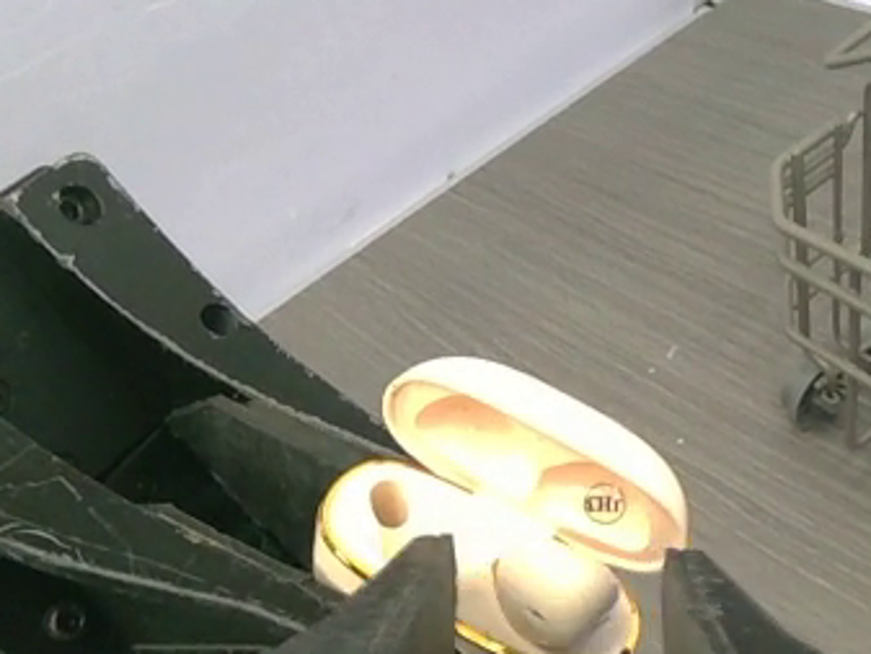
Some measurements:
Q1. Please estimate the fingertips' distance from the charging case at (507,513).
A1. 1.6cm in a straight line.

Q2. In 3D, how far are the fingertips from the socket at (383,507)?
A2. 3.2cm.

